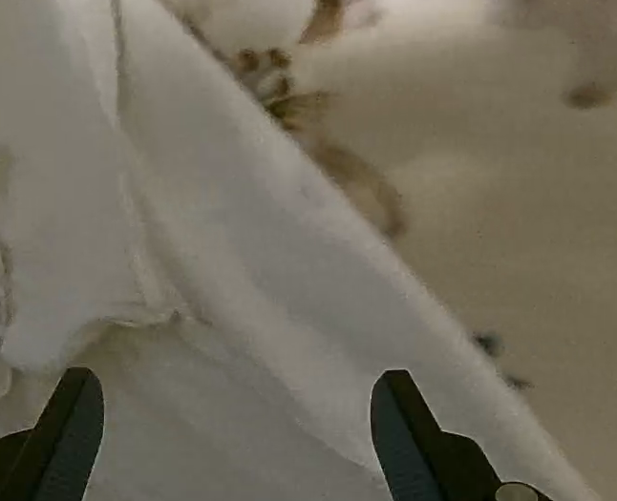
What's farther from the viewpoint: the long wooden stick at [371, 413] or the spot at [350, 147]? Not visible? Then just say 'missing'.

missing

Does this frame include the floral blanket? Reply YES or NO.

YES

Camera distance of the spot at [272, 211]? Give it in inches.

10.0 in

